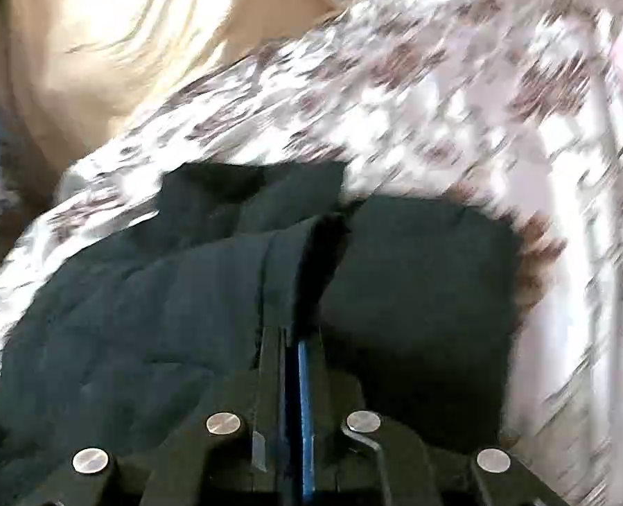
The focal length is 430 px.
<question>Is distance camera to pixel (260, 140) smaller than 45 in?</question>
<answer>yep</answer>
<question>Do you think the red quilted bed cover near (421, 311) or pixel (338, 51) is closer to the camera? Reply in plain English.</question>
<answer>I can't spot any red quilted bed cover.</answer>
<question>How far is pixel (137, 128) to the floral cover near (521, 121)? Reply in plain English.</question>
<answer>Measured in 3D, the distance from pixel (137, 128) to the floral cover near (521, 121) is 29.4 in.</answer>
